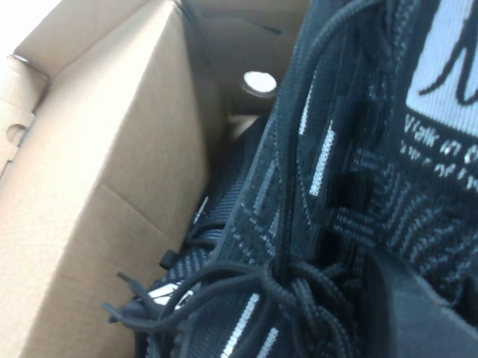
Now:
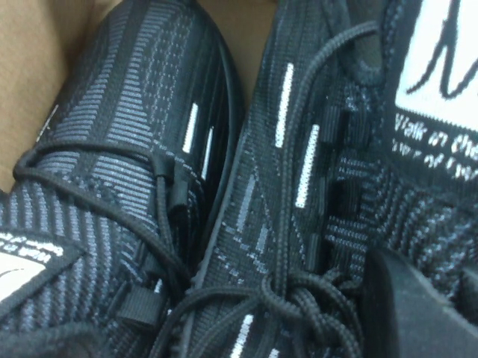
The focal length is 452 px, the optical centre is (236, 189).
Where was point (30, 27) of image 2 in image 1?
[191, 144]
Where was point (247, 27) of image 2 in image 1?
hidden
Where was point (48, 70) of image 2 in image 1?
[199, 172]
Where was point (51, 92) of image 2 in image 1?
[199, 186]
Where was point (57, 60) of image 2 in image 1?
[204, 164]
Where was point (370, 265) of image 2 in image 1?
on the gripper
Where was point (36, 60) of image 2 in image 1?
[193, 165]
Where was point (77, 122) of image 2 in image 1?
[224, 209]
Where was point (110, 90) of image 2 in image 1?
hidden
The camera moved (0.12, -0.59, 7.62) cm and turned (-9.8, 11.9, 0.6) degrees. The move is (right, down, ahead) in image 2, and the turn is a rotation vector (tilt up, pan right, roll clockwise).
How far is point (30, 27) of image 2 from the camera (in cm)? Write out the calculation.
Same point in image 1: (191, 144)
Lens distortion: small
Corrected for the turn = (191, 144) rotated by (9.8, -11.9, -0.6) degrees = (88, 61)
Shift in x = 88 - 30 = 58 px
Pixels from centre = 88 - 236 = -148 px
Depth = (focal length * move right - pixels from centre * move ahead) / shift = (452 * 0.12 - (-148) * 7.62) / 58 = (54.24 - (-1127.76)) / 58 = 1182 / 58 = 20.4 cm
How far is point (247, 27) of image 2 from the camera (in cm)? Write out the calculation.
Same point in image 1: hidden, so can't triangulate
Estimated depth: about 25.8 cm
